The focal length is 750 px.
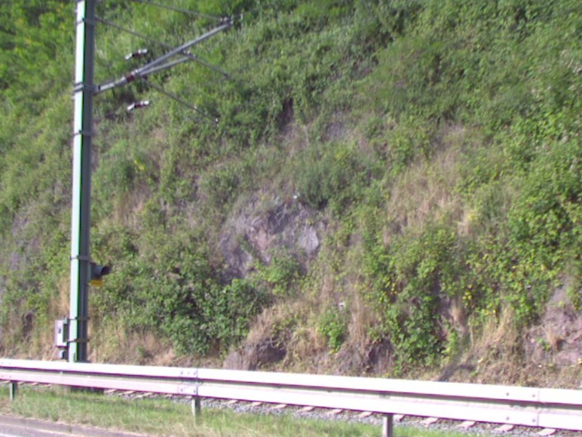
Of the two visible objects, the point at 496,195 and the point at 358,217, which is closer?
the point at 496,195

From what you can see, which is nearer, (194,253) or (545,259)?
(545,259)

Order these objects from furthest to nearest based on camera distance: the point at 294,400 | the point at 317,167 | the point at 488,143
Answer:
1. the point at 317,167
2. the point at 488,143
3. the point at 294,400

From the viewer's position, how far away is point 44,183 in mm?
27798

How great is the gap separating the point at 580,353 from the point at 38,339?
1824 cm

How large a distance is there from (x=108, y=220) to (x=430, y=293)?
12497mm

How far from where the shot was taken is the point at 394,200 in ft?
63.3

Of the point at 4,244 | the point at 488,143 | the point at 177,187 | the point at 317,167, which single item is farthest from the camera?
the point at 4,244

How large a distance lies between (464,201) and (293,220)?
5332mm

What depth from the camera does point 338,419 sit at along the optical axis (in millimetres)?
9522

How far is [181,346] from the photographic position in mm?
21402

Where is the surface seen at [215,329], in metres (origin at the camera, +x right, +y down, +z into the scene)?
(-2.16, 3.04, 21.04)

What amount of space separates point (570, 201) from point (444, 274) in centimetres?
333

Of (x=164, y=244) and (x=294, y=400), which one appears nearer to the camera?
(x=294, y=400)

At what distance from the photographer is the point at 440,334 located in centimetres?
1742

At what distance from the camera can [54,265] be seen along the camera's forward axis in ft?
82.2

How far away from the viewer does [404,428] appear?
10.4 meters

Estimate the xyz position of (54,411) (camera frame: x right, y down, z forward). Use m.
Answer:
(-3.10, 2.45, 9.55)

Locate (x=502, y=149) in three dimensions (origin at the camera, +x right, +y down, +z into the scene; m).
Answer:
(5.01, -1.54, 18.31)

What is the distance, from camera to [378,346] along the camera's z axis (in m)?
18.1

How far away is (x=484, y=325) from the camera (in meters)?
16.3

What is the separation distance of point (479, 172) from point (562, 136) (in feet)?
6.32

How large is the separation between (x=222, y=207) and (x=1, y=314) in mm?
10019
